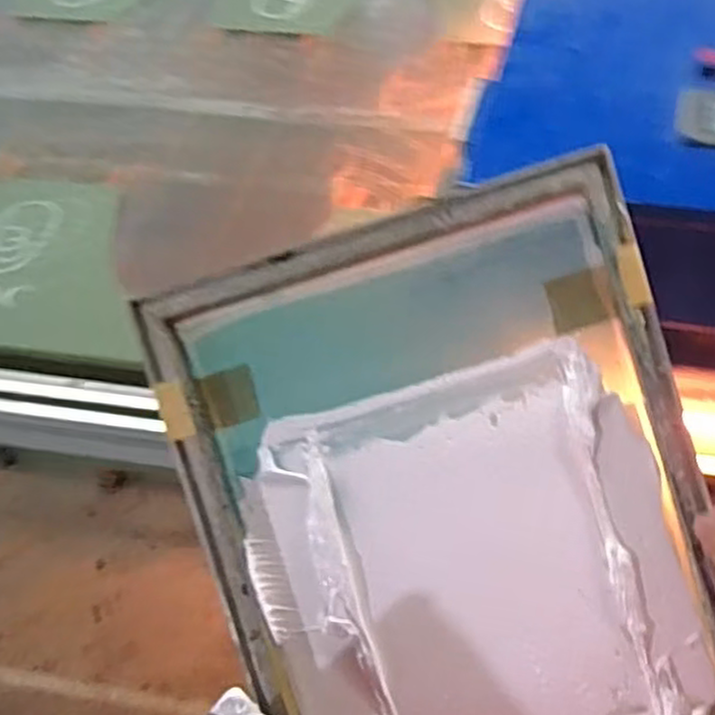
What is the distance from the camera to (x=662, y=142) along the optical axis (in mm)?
708

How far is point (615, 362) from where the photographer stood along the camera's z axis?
0.572 m

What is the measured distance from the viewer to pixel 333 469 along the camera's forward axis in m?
0.609

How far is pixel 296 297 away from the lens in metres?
0.634

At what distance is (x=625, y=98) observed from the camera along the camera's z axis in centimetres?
75.5

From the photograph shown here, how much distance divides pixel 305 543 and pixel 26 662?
1.200 m

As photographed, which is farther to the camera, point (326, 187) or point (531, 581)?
point (326, 187)

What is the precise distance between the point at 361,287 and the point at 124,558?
4.248ft

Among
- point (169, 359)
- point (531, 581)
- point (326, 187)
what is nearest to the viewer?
point (531, 581)

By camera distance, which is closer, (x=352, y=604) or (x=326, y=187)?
(x=352, y=604)

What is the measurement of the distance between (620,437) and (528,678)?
214 mm

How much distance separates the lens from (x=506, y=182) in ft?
1.930

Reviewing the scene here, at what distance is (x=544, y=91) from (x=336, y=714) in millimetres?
640

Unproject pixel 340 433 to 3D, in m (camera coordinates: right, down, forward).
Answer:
(-0.010, 0.065, 0.615)

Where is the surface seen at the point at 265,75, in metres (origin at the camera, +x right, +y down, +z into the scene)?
(-0.149, -0.517, 1.578)

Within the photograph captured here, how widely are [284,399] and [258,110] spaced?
0.995 metres

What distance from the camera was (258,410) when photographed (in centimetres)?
65.2

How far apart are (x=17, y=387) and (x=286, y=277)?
68.8 centimetres

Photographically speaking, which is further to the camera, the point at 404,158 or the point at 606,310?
the point at 404,158

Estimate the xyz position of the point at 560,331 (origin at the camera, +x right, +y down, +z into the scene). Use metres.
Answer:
(0.167, -0.021, 0.585)

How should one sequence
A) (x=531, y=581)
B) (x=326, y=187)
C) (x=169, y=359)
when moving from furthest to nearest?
(x=326, y=187)
(x=169, y=359)
(x=531, y=581)

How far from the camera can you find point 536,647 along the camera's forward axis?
0.554 m

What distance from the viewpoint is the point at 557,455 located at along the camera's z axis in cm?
57.2
